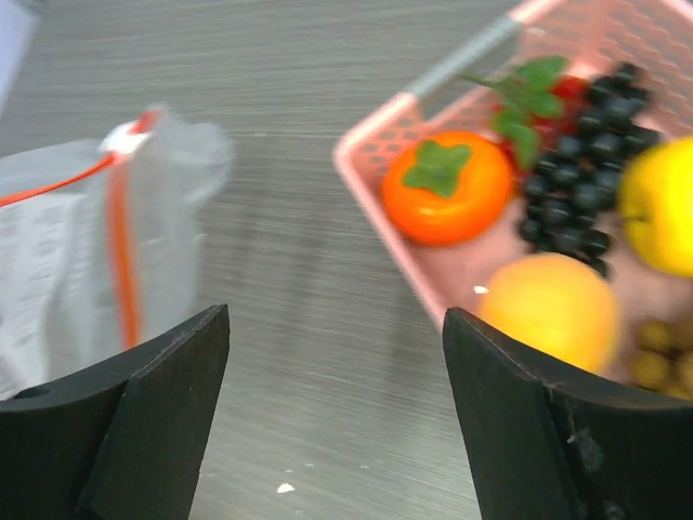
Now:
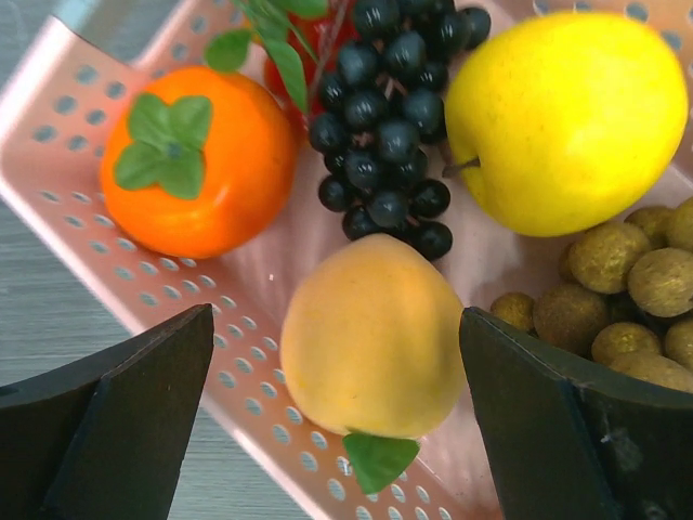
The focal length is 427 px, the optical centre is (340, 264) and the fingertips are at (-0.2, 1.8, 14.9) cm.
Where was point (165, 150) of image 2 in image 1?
[433, 172]
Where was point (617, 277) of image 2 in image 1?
out of view
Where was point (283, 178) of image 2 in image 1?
[499, 207]
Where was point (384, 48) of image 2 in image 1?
[591, 141]
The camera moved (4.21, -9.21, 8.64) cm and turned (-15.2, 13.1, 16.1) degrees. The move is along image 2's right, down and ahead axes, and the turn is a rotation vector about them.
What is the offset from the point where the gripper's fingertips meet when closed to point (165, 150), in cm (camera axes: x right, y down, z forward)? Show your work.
In image 1: (433, 172)
Lens distortion: small
Corrected for the turn = (433, 172) rotated by (15.2, -13.1, -16.1) degrees = (291, 36)
Disparity in x = 291 - 165 = 126 px
Pixels from centre = 291 - 340 = -49 px
Depth = (focal length * move right - pixels from centre * move ahead) / disparity = (427 * 4.21 - (-49) * 8.64) / 126 = (1797.67 - (-423.36)) / 126 = 2221.03 / 126 = 17.6 cm
Right of the camera = (x - centre x) * depth / focal length = (165 - 340) * 17.6 / 427 = -7.2 cm
Down from the camera = (y - centre y) * depth / focal length = (150 - 264) * 17.6 / 427 = -4.7 cm
Offset = (right, down, depth) - fingertips = (-7.2, -4.7, 17.6) - (-0.2, 1.8, 14.9) = (-7.0, -6.5, 2.7) cm
If I closed now, would that point be between the fingertips? no
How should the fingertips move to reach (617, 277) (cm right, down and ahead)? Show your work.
In image 1: out of view, so can't triangulate
Estimated depth: about 14.9 cm
Right of the camera = (x - centre x) * depth / focal length = (617 - 340) * 14.9 / 427 = 9.7 cm
Down from the camera = (y - centre y) * depth / focal length = (277 - 264) * 14.9 / 427 = 0.5 cm
Offset = (right, down, depth) - fingertips = (9.7, 0.5, 14.9) - (-0.2, 1.8, 14.9) = (9.9, -1.3, 0.0) cm
If I closed now, would that point be between the fingertips? no
